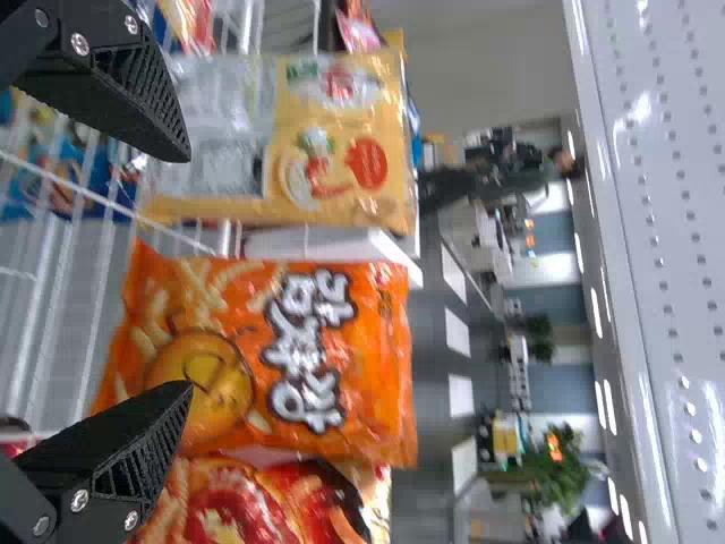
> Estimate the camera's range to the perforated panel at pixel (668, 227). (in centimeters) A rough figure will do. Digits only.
31
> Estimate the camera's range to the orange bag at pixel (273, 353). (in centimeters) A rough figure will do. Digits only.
31
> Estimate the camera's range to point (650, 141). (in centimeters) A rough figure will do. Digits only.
33
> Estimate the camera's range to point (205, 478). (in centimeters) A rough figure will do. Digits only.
30
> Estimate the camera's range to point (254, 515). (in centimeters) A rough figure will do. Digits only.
29
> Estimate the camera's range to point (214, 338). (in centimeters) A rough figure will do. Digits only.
31
